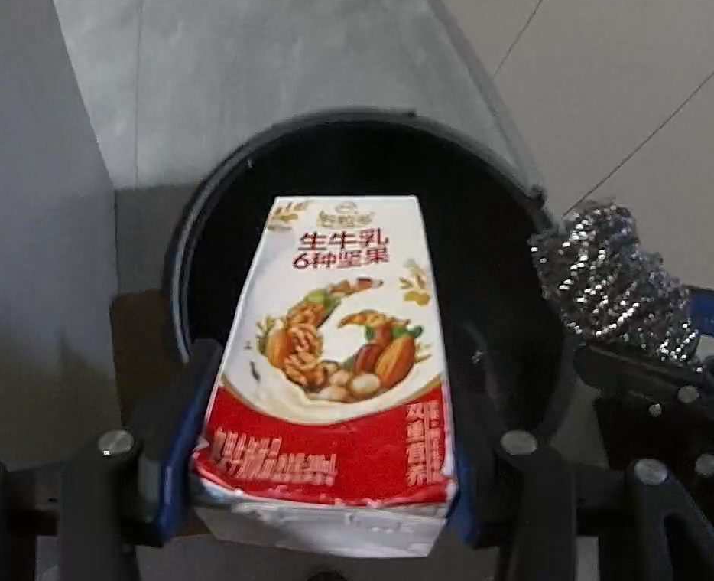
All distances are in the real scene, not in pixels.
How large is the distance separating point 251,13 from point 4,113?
1047 mm

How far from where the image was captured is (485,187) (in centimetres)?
29.1

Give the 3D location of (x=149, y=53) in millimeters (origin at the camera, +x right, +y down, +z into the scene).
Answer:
(-548, -623, 1038)

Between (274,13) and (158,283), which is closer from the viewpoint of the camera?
(158,283)

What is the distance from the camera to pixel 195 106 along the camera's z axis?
3.328ft

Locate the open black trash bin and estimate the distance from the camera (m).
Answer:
[501, 275], 0.317 m

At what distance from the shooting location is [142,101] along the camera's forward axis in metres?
0.986

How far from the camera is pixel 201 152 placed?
3.212ft

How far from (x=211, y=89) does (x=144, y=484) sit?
1.155 metres

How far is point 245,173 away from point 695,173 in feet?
2.636

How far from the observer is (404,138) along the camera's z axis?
0.283 meters

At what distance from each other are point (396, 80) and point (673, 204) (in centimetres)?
79.8

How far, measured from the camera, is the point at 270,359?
0.321 ft

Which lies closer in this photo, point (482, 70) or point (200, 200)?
point (200, 200)

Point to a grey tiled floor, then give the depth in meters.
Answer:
[253,35], 1.133 meters

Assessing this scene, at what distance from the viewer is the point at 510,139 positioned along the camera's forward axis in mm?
1177

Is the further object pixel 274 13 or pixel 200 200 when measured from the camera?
pixel 274 13

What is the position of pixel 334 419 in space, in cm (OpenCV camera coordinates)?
(-0.4, 2.5, 8.7)

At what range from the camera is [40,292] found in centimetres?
42.2

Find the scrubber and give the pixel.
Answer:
[612,280]
